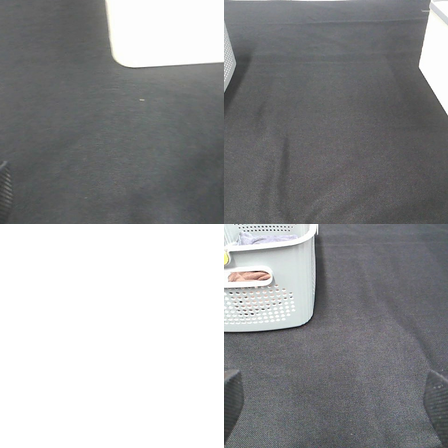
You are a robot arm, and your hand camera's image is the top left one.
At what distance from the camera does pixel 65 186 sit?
345 mm

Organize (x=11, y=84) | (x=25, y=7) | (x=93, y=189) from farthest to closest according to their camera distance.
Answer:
(x=25, y=7), (x=11, y=84), (x=93, y=189)

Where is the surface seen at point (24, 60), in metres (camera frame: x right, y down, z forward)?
(-0.138, -0.081, 0.454)

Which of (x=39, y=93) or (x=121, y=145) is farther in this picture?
(x=39, y=93)

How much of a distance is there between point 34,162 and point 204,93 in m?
0.257

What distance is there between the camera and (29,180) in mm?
349

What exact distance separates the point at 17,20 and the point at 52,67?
0.131m

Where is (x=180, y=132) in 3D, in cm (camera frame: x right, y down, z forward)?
(9.2, 2.8, 38.5)

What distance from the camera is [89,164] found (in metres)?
0.361

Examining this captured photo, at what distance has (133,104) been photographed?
41.0 centimetres

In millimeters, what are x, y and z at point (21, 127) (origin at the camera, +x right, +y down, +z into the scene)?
(-121, 21, 388)

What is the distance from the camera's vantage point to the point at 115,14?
37.1 cm

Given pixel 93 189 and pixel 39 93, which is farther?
pixel 39 93

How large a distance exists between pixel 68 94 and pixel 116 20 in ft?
0.409

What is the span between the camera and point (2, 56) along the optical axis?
1.502ft

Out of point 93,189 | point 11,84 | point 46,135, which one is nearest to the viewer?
point 93,189

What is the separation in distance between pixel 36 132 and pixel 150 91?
17.3cm

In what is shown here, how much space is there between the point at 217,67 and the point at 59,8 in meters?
0.297

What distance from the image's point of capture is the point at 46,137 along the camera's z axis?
380 mm

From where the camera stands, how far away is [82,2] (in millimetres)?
535

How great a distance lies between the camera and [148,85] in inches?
16.90

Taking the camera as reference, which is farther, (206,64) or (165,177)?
(206,64)

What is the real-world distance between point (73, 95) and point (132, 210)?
179 mm
